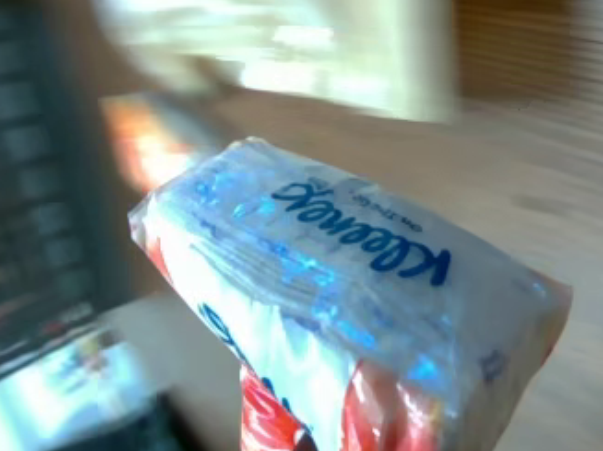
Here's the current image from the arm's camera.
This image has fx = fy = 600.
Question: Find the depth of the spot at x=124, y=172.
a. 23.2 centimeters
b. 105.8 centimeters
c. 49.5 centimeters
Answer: c

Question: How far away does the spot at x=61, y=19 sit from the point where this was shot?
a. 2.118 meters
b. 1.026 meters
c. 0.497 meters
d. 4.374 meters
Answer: c

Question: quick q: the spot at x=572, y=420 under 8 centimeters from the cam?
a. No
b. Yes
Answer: a

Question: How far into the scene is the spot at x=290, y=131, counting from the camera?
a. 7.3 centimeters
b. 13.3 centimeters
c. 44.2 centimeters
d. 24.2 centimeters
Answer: d

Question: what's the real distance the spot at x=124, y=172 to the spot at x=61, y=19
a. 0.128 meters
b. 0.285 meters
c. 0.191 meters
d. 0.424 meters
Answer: a

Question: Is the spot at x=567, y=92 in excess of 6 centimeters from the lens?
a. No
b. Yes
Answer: b

